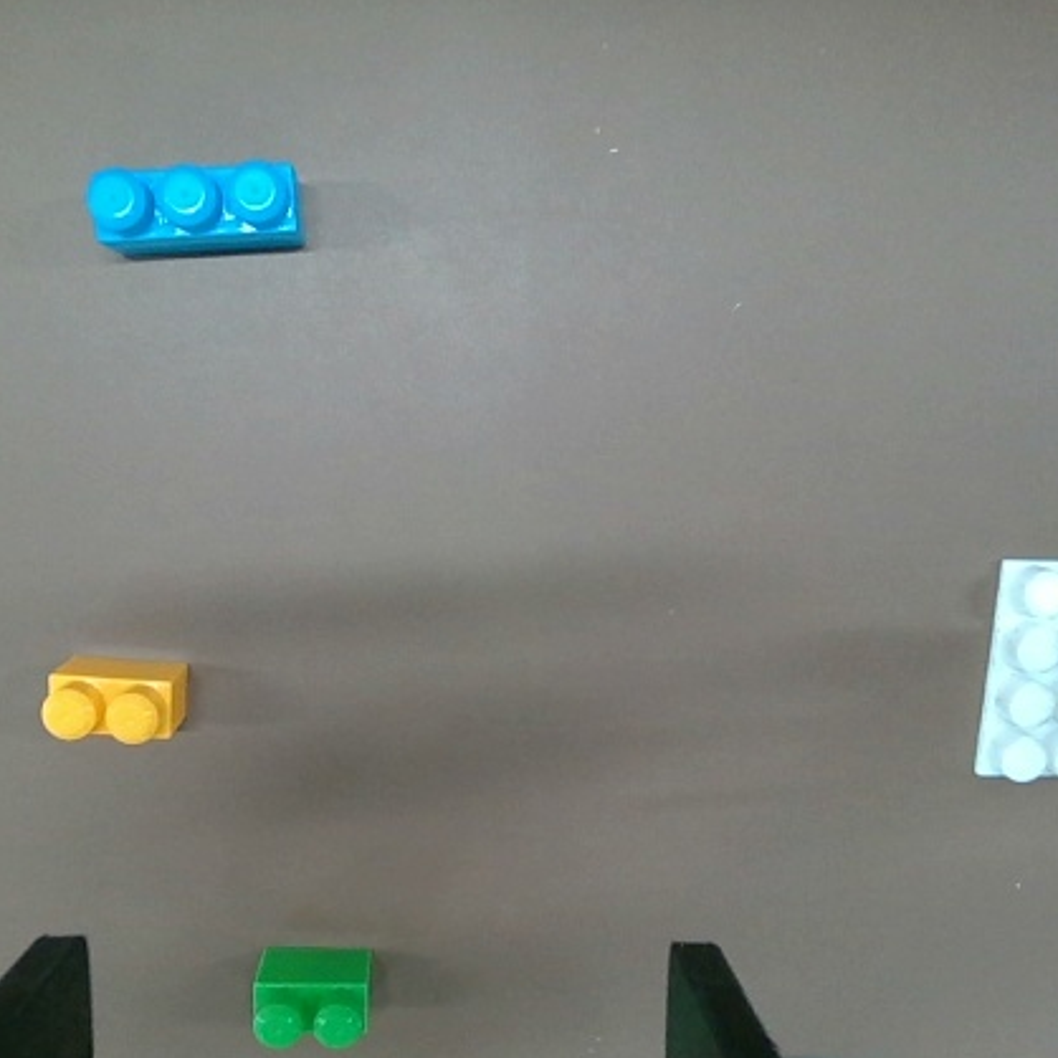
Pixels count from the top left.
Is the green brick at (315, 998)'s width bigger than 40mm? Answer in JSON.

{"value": true}

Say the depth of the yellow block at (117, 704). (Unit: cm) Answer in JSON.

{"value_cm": 48.5}

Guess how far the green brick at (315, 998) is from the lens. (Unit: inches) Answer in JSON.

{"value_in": 21.0}

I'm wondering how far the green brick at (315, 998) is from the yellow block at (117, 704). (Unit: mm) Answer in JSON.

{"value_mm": 196}

